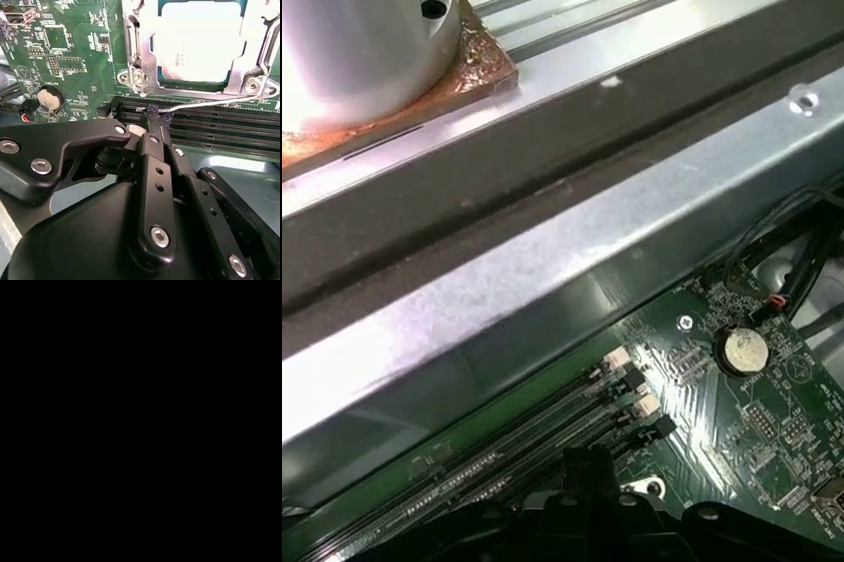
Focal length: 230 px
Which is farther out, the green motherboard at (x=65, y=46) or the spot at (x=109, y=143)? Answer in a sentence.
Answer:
The green motherboard at (x=65, y=46) is the farther one.
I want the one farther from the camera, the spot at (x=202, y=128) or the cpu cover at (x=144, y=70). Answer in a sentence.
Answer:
The farther one is the spot at (x=202, y=128).
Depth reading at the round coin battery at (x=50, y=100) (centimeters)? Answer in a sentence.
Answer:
That's 18.7 cm.
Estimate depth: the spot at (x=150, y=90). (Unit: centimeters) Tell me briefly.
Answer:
Roughly 15.7 cm.
